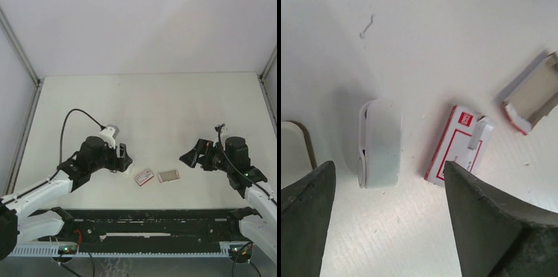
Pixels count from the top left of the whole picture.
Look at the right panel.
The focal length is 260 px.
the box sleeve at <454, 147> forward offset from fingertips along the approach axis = 1.6 inches
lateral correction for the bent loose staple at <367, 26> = left
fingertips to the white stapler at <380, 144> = 1.0 inches
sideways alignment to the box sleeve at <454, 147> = right by 2.0 inches
